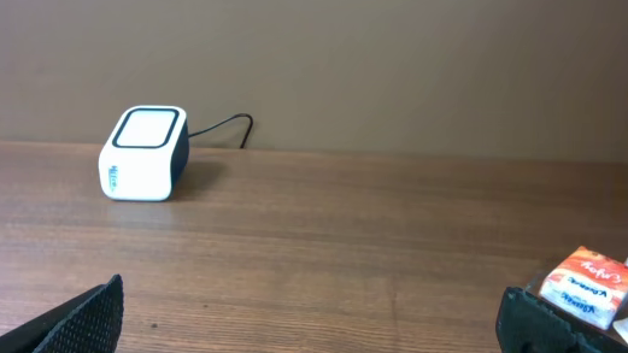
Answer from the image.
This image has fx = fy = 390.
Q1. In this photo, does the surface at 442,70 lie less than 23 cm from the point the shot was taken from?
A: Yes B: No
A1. B

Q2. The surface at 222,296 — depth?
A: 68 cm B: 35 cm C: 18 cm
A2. B

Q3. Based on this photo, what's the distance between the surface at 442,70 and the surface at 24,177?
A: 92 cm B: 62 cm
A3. B

